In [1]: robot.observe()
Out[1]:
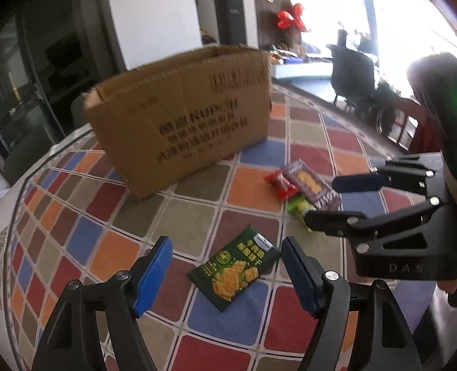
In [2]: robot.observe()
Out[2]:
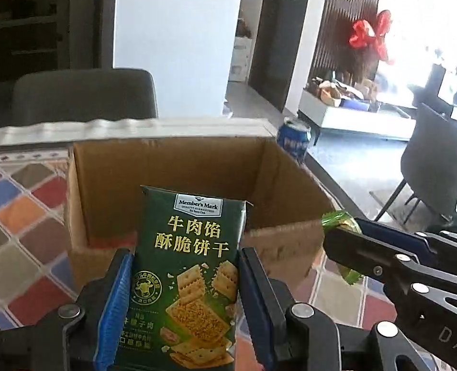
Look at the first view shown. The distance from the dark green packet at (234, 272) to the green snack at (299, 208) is 10.1 centimeters.
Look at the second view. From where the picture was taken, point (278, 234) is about 23.0 centimeters away.
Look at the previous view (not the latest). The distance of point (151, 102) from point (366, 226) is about 20.6 centimeters.
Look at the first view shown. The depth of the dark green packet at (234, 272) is 16.1 centimeters.
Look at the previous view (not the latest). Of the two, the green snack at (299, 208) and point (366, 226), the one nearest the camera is point (366, 226).
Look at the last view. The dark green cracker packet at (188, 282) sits 11.2 centimeters from the camera.
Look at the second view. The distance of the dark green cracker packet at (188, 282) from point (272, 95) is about 339.0 centimeters.
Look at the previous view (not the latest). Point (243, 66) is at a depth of 18.6 centimeters.
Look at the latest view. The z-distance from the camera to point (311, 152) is 235.4 centimeters.
